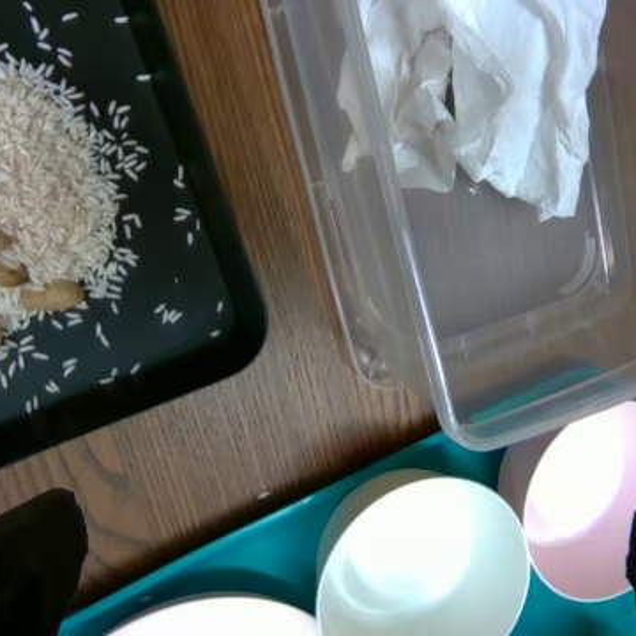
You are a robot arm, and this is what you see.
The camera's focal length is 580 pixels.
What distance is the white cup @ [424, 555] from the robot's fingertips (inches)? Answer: 10.7 in
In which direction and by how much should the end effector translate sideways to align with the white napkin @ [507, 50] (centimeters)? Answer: Right 6.5 cm
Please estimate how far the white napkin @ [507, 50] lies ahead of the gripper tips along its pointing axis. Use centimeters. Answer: 20.3 cm
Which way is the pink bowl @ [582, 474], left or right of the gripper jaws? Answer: Right
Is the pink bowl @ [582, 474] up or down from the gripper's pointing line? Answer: Down
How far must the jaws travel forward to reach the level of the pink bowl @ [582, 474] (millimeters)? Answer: 220 mm
